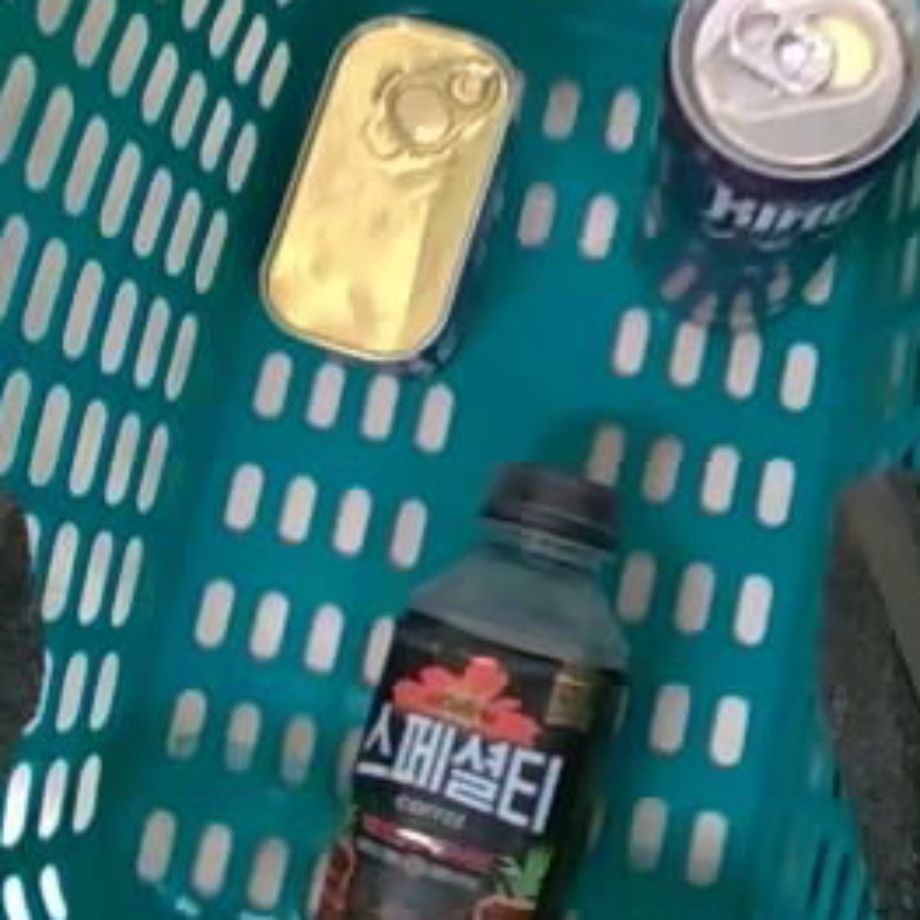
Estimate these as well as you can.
Based on the photo, the length of the flat gold tin at (393, 187) is estimated at 10.1 cm.
The flat gold tin at (393, 187) has a width of 5.6 cm.
Measured from the camera, the farther of the flat gold tin at (393, 187) and the upright drink can at (795, 89) is the flat gold tin.
